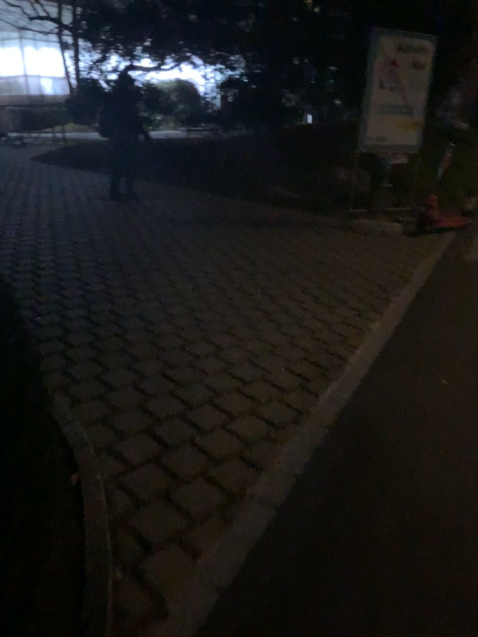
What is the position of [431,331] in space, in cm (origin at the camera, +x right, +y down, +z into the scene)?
(135, 14, 373)

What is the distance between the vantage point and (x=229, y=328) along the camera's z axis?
3.62 m

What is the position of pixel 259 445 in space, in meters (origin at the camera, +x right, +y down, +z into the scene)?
(0.10, 0.61, 2.41)

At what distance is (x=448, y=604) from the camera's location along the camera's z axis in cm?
164

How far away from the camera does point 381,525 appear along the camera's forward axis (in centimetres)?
196

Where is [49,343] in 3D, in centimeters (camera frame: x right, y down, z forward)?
(-114, 19, 323)

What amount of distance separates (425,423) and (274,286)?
2.11 metres

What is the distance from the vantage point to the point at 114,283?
434 centimetres

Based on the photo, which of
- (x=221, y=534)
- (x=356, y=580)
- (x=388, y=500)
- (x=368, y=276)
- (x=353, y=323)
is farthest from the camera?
(x=368, y=276)

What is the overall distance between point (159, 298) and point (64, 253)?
142 centimetres

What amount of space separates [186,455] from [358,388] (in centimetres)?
112

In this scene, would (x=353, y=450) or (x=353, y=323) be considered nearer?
(x=353, y=450)

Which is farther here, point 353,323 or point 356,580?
point 353,323

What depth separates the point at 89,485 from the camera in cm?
198

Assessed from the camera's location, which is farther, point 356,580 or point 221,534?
point 221,534

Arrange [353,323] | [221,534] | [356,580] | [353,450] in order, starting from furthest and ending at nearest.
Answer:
1. [353,323]
2. [353,450]
3. [221,534]
4. [356,580]

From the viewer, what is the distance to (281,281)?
4.60 m

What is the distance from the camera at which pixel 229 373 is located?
303 centimetres

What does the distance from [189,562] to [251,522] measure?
286mm

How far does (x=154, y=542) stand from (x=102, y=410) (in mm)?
888

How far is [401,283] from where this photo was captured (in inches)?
187

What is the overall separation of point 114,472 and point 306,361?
4.78 ft

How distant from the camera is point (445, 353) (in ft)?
11.0
